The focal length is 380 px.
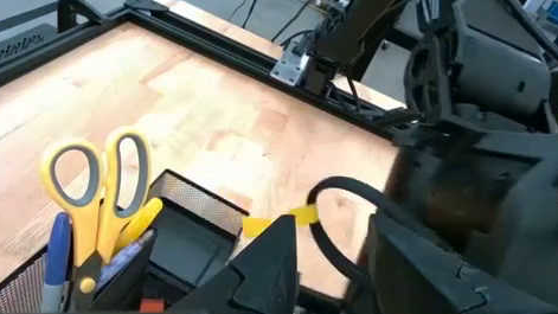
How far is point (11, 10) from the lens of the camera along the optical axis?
6.712 feet

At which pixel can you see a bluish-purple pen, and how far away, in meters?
(58, 263), 0.259 meters

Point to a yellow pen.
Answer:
[257,225]

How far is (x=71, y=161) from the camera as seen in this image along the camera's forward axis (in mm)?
441

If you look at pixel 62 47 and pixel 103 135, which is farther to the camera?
pixel 62 47

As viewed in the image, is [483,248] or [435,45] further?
[435,45]

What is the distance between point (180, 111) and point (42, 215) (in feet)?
0.80

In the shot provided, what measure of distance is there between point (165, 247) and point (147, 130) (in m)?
0.18

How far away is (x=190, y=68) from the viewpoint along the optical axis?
0.66 metres

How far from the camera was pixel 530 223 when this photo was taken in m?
0.14

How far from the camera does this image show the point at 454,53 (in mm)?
213

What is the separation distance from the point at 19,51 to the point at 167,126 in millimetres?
222

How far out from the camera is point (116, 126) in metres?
0.51

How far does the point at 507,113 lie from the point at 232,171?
36.4cm

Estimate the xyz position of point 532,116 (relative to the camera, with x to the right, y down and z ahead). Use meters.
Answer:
(0.146, -0.023, 0.214)

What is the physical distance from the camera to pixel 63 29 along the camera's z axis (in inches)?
25.48

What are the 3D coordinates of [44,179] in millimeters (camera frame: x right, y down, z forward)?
(-145, 14, 242)

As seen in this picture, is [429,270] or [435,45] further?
[435,45]

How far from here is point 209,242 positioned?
1.383 ft
